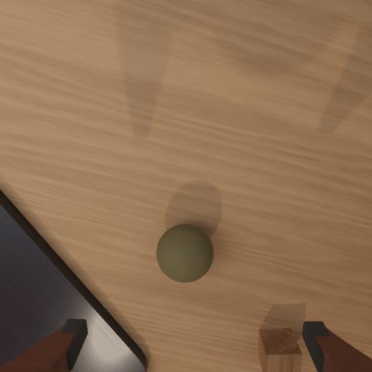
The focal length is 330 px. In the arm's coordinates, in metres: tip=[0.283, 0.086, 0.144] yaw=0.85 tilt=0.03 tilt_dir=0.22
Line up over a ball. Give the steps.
Ball: at (185, 253)
Going straight down, the gripper lands at: (192, 273)
Offset right in the picture ≈ -0.005 m
Offset up in the picture ≈ 0.013 m
Picture right, in the arm's axes = (cos(yaw), sin(yaw)) = (cos(0.85), sin(0.85)) = (0.660, 0.751)
Picture up, in the arm's axes = (-sin(yaw), cos(yaw)) = (-0.751, 0.660)
Move = offset right · picture right + offset up · picture up = -0.005 · (0.660, 0.751) + 0.013 · (-0.751, 0.660) = (-0.013, 0.005) m
New position = tip + move = (0.283, 0.086) + (-0.013, 0.005) = (0.270, 0.091) m
Distance to move = √((-0.013)² + 0.005²) = 0.014 m
Lined up before moving (within 0.02 m)? 0.014 < 0.02, so yes
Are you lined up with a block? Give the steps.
Block: at (279, 351)
Going straight down, the gripper lands at: (192, 273)
Offset right in the picture ≈ 0.063 m
Offset up in the picture ≈ -0.075 m
Picture right, in the arm's axes = (cos(yaw), sin(yaw)) = (cos(0.85), sin(0.85)) = (0.660, 0.751)
Picture up, in the arm's axes = (-sin(yaw), cos(yaw)) = (-0.751, 0.660)
Move = offset right · picture right + offset up · picture up = 0.063 · (0.660, 0.751) + (-0.075) · (-0.751, 0.660) = (0.098, -0.002) m
New position = tip + move = (0.283, 0.086) + (0.098, -0.002) = (0.381, 0.084) m
Distance to move = √(0.098² + (-0.002)²) = 0.098 m
Lined up (within 0.02 m)? 0.098 ≥ 0.02, so no
